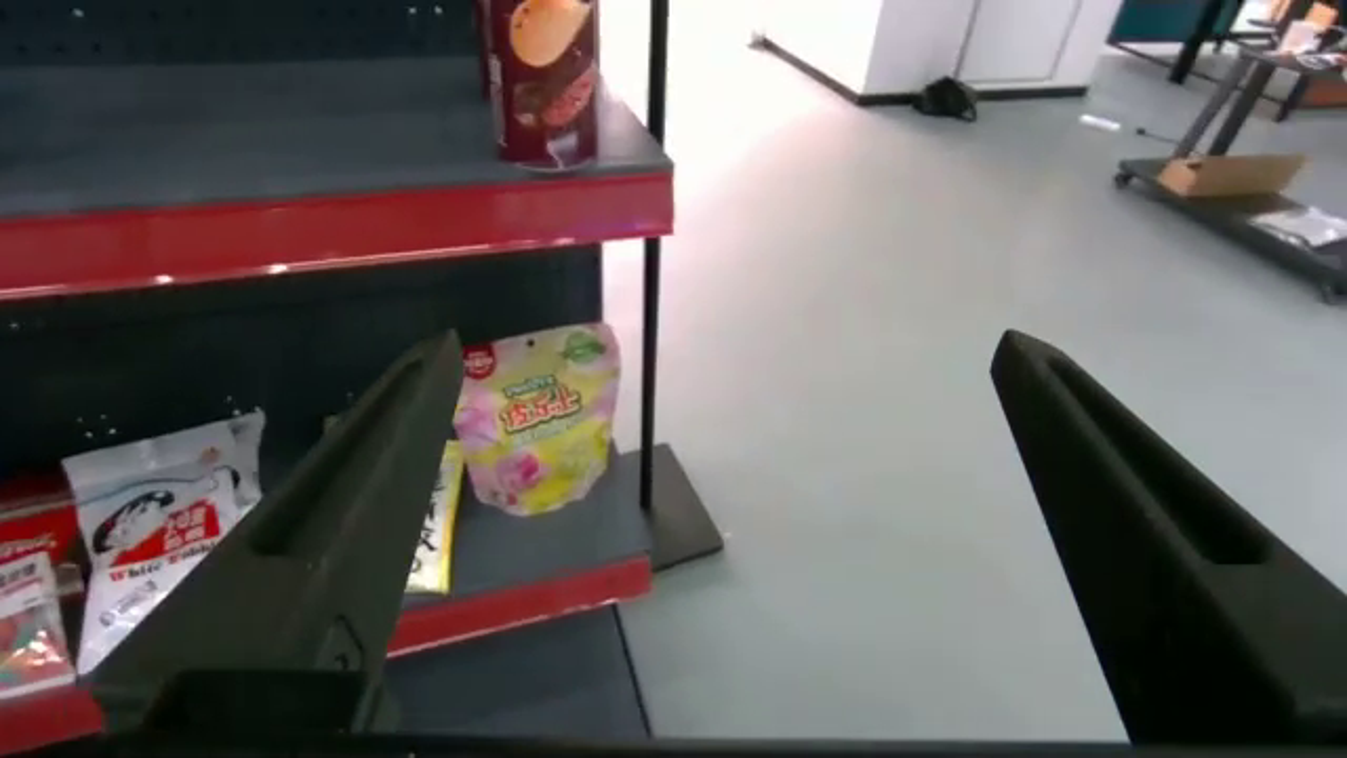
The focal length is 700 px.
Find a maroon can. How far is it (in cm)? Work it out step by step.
Location: (539, 146)
Endpoints: (491, 86), (599, 83)
Size in the image = √((599 − 491)² + (86 − 83)²) = 108 px
Real size ≈ 6.2 cm
Distance from the camera = focal length × real size / size in the image = 700 × 6.2 / 108 = 40.2 cm
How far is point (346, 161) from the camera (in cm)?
42.8
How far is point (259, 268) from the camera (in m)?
0.392
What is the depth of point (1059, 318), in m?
2.054
